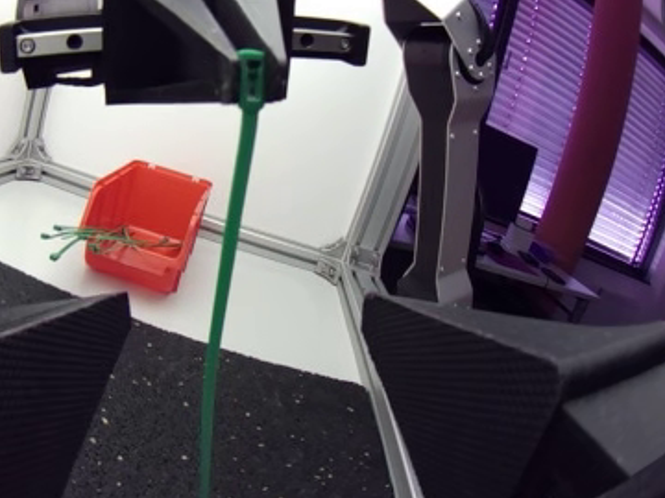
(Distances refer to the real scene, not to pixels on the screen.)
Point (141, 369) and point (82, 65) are 0.31 m apart.
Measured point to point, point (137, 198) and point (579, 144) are 2.28 m apart.
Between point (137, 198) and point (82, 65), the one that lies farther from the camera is point (137, 198).
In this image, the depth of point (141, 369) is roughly 0.37 m.
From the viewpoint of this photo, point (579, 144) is 2.04 m away.
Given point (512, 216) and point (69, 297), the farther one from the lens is point (512, 216).
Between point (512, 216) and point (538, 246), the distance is 0.20 m.
